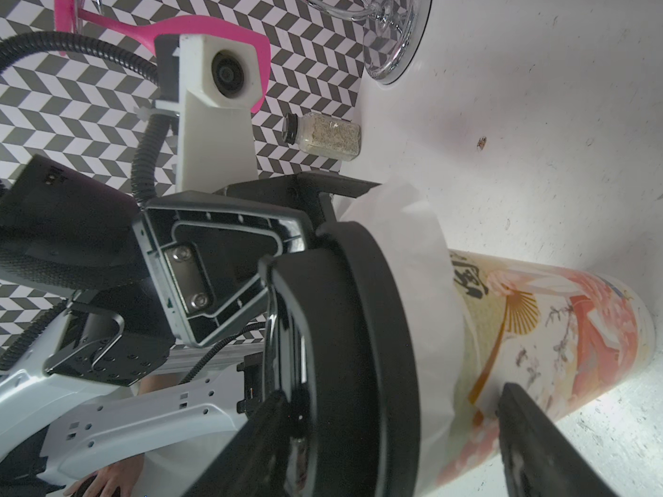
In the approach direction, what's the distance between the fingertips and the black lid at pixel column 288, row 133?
391 mm

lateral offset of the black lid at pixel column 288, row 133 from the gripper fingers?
Left: 112 mm

